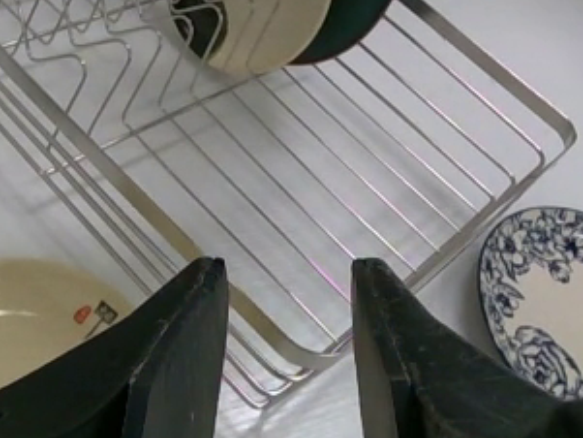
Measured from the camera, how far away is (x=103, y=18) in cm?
60.1

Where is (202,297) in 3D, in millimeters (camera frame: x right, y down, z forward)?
(-14, 13, 124)

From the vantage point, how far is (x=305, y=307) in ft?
1.61

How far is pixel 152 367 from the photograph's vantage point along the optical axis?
0.300 ft

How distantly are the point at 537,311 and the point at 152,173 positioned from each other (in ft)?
0.95

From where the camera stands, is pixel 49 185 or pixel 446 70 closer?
pixel 49 185

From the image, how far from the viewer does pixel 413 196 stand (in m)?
0.59

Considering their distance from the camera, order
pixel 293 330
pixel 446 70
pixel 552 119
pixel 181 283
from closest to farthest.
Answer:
pixel 181 283
pixel 293 330
pixel 552 119
pixel 446 70

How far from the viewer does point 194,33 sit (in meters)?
0.59

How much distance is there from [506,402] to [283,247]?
0.44 m

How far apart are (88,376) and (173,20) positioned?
0.55 meters

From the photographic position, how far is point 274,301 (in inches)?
19.20

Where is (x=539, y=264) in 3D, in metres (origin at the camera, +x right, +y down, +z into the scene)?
(0.189, 0.035, 0.574)

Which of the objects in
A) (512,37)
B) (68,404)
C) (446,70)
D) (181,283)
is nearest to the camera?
(68,404)

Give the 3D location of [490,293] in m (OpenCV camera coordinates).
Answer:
(0.140, 0.052, 0.531)

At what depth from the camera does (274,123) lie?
591 millimetres

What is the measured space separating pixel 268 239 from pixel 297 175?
0.07 m

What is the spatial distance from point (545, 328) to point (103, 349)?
490 millimetres

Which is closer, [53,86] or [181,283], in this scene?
[181,283]

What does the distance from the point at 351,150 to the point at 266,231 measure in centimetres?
12.1

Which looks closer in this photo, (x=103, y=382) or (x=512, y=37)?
(x=103, y=382)

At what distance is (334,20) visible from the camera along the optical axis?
54.1 cm

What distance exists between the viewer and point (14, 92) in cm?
52.5
